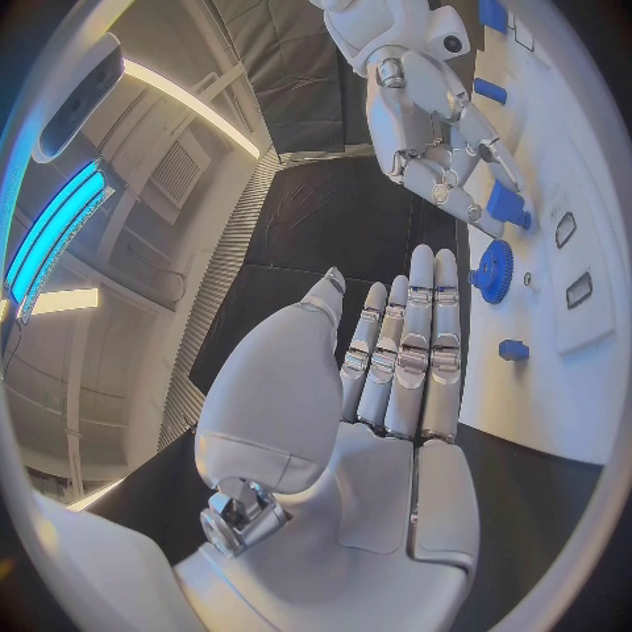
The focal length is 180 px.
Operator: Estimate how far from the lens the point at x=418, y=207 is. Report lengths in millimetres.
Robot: The depth is 733 millimetres.
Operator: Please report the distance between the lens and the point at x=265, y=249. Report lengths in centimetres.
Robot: I'd say 110.2 centimetres.
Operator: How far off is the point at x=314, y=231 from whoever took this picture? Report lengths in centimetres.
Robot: Roughly 96.4 centimetres.
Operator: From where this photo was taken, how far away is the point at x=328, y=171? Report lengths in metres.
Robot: 1.038 metres, roughly.
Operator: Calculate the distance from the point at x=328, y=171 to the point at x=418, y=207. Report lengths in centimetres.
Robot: approx 62.1 centimetres
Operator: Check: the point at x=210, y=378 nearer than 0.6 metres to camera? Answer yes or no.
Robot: No
